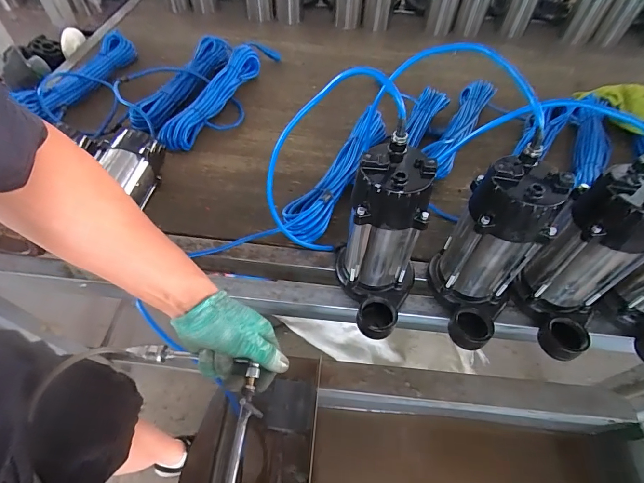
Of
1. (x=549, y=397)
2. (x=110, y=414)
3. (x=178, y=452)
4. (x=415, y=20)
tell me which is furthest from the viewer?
(x=415, y=20)

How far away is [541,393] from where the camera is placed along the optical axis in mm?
496

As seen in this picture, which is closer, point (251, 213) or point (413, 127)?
point (251, 213)

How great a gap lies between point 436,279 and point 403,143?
0.245m

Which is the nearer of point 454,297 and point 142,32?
point 454,297

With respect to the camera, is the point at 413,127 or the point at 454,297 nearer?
the point at 454,297

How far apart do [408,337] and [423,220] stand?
0.897m

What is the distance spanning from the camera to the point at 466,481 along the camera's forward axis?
0.588m

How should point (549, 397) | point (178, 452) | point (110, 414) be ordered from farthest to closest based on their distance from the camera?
point (178, 452) → point (110, 414) → point (549, 397)

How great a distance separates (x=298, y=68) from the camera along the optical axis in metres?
1.020

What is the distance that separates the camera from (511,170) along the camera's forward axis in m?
0.404

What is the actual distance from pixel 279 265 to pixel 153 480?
37.50 inches

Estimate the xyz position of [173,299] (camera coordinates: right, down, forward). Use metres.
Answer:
(-0.166, 0.065, 0.402)

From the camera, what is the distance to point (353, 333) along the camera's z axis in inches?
49.43

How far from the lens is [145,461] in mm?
898

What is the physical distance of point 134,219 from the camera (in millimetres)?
371

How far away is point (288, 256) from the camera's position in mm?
614

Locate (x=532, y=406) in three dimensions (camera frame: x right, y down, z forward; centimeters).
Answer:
(28.6, 22.3, 48.9)

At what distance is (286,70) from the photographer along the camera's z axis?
1026 mm

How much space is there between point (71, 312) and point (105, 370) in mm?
689

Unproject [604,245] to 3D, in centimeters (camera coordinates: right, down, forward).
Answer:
(34.0, 0.5, 43.4)

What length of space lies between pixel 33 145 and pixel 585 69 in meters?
1.334

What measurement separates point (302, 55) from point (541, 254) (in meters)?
0.848
